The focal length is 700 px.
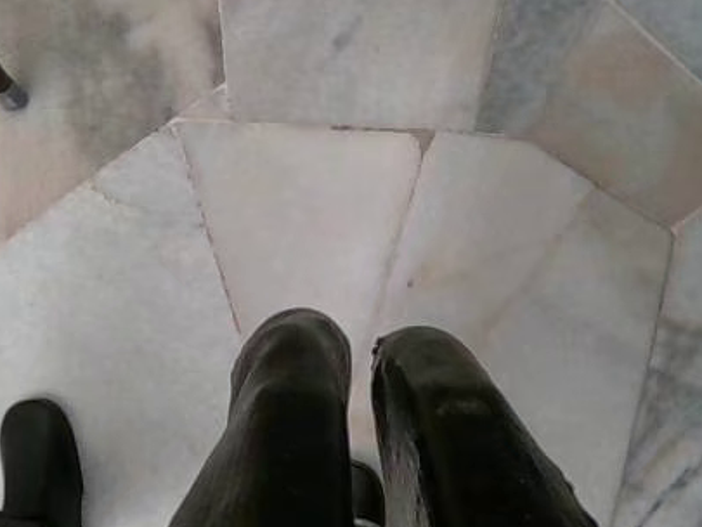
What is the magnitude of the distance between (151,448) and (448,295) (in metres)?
0.31

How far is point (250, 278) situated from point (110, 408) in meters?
0.18

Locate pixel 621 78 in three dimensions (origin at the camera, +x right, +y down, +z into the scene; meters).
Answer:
(0.248, -0.169, 0.664)

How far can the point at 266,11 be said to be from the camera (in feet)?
2.25

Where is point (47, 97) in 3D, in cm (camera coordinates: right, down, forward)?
(-29.7, -16.1, 68.1)

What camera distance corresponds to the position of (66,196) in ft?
2.19

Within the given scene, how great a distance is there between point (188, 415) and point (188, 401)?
1.3cm

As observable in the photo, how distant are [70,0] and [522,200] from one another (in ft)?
1.57

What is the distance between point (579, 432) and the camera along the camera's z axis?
0.62 m

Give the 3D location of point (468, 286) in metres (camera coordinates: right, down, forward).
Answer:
(0.106, 0.022, 0.643)

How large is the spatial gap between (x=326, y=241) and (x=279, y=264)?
0.05 meters

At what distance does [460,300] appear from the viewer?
2.104 ft

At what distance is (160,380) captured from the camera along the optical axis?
2.095 ft

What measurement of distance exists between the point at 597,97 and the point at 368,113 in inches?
8.29

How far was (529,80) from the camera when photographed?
66.7cm

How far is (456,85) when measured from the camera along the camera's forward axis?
2.193 feet

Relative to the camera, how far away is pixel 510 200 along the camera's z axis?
0.65m

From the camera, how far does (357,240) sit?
0.65 metres
